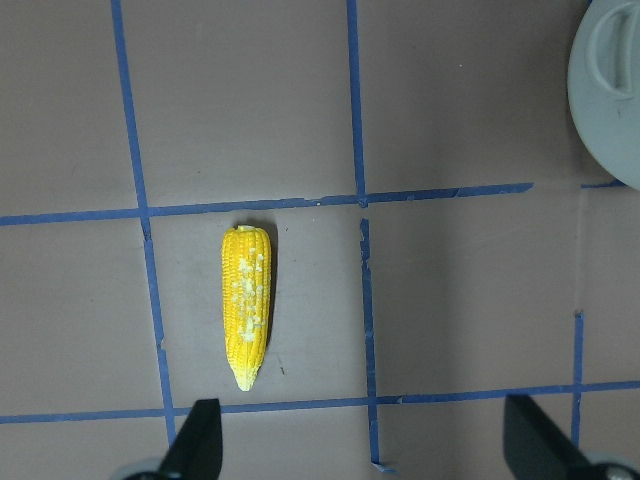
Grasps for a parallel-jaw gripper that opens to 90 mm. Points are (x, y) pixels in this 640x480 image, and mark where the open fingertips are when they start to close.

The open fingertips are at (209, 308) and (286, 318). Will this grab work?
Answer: Yes

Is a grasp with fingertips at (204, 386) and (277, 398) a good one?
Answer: No

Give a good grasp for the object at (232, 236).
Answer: [[217, 307], [279, 310]]

